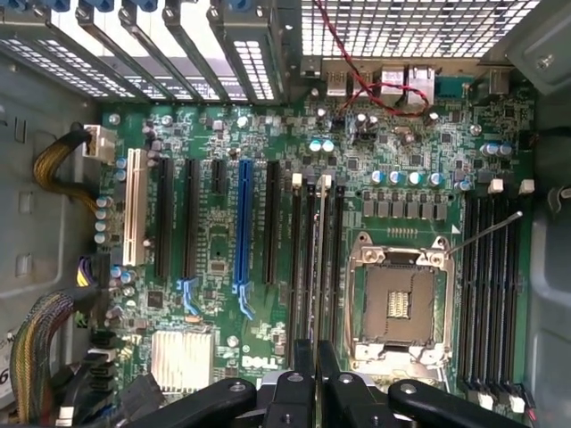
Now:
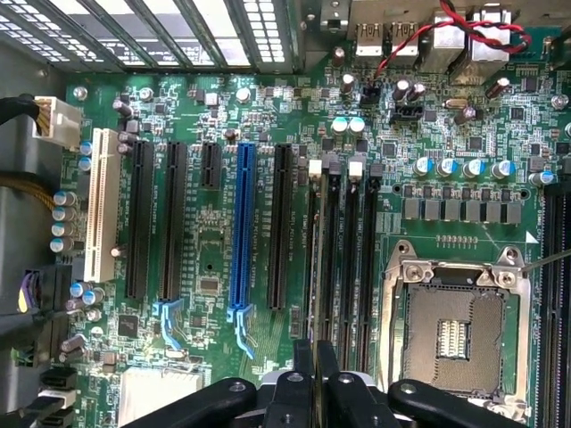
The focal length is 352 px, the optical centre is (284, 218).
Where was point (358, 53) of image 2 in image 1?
[328, 93]
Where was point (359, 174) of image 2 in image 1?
[328, 184]
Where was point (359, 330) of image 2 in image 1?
[330, 299]
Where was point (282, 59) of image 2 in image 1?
[272, 97]
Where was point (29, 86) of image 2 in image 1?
[77, 115]
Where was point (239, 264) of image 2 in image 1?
[241, 251]
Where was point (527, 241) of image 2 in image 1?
[453, 232]
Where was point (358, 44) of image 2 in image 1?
[328, 86]
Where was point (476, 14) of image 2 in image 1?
[411, 70]
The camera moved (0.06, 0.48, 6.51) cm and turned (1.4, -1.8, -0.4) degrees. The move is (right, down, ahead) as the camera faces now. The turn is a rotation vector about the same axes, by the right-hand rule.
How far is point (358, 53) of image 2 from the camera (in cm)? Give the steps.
In image 1: (328, 93)
Lens distortion: small
Without the rotation = (328, 93) rotated by (-1.4, 1.8, 0.4) degrees = (340, 102)
Parallax in y = 102 - 53 = 49 px
Pixels from centre = 102 - 218 = -116 px
Depth = (focal length × move down - pixels from centre × move ahead) / parallax = (352 × 0.48 - (-116) × 6.51) / 49 = (168.96 - (-755.16)) / 49 = 924.12 / 49 = 18.9 cm
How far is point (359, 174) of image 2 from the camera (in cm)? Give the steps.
In image 1: (328, 184)
Lens distortion: small
Without the rotation = (328, 184) rotated by (-1.4, 1.8, 0.4) degrees = (339, 193)
Parallax in x = 339 - 359 = -20 px
Pixels from centre = 339 - 284 = 55 px
Depth = (focal length × move right - pixels from centre × move ahead) / parallax = (352 × 0.06 - 55 × 6.51) / (-20) = (21.12 - 358.05) / (-20) = -336.93 / (-20) = 16.8 cm
